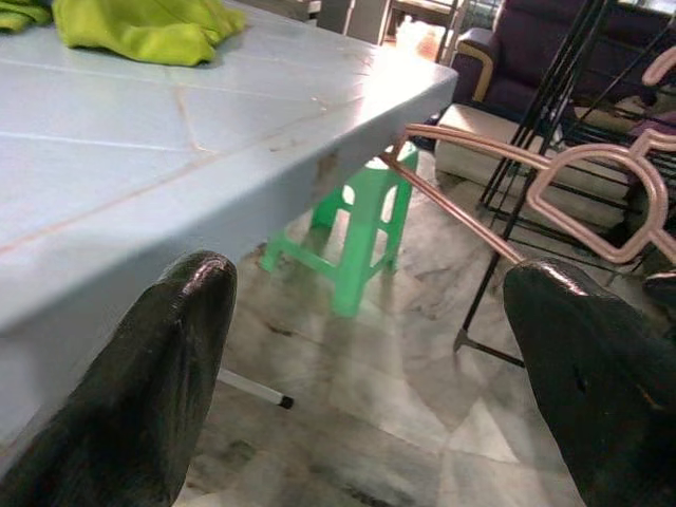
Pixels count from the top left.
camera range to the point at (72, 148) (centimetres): 20.0
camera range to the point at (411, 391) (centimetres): 103.4
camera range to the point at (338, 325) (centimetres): 114.9
